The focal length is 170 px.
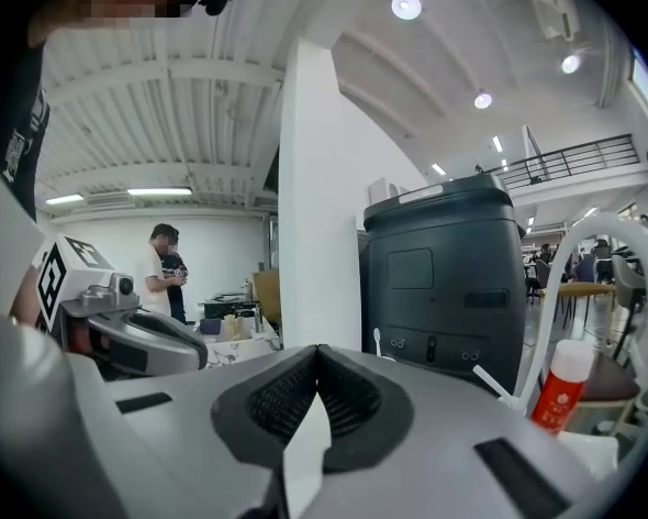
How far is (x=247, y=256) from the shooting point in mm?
3691

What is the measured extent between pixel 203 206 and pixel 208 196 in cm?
33.3

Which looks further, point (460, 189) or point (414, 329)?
point (414, 329)

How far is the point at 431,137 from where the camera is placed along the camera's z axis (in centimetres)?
406.3

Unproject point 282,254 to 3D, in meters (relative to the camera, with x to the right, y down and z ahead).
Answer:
(-0.147, -0.018, 0.580)

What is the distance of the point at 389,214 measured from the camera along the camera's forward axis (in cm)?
52.0

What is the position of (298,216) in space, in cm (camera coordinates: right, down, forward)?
(-7.8, -13.1, 48.8)

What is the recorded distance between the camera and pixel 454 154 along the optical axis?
12.759 feet

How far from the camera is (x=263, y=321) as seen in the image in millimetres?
948

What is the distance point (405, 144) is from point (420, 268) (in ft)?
19.364

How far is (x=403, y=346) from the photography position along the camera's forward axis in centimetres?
49.0

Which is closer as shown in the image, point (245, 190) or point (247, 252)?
point (245, 190)

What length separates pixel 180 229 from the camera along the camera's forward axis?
3104 mm

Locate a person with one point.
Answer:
(169,271)

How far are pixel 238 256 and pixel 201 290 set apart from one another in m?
1.161

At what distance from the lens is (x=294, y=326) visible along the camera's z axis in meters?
0.492

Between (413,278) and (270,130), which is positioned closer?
(413,278)

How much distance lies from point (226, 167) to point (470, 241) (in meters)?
3.224

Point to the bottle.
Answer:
(561, 389)
